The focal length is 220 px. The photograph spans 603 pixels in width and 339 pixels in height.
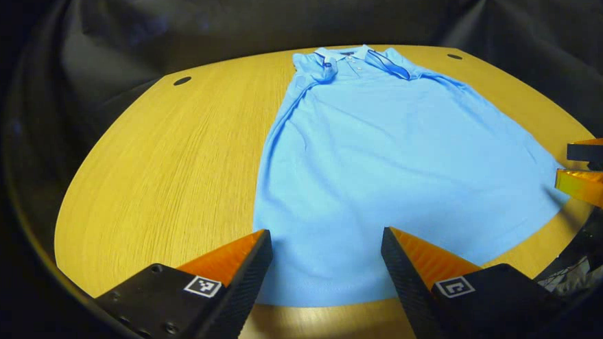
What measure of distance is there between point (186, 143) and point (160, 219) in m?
0.131

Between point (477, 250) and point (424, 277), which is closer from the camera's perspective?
point (424, 277)

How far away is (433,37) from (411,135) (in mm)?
664

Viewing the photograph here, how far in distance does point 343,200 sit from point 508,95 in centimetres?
43.5

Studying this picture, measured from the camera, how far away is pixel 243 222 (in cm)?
18.1

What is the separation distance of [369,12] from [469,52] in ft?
1.640

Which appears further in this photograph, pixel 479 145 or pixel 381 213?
pixel 479 145

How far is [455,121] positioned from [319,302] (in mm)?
285

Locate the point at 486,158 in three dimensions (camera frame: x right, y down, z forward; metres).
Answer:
(0.205, -0.006, 0.182)

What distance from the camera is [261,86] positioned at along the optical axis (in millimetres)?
380

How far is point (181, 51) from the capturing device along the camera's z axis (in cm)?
50.5

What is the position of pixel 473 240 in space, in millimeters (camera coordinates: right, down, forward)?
(136, 73, 130)

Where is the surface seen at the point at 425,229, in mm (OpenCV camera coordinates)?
(97, 58, 150)

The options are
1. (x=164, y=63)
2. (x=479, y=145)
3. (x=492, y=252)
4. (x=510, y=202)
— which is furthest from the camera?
(x=164, y=63)

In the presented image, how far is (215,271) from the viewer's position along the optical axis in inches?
3.81

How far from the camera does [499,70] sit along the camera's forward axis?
1.240ft

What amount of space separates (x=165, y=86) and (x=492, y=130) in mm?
714

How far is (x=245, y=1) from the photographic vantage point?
1.366ft

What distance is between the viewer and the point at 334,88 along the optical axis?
325 mm

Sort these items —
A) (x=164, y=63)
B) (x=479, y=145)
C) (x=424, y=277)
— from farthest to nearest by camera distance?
(x=164, y=63), (x=479, y=145), (x=424, y=277)

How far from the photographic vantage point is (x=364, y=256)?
0.147m

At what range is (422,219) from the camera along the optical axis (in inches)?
6.18
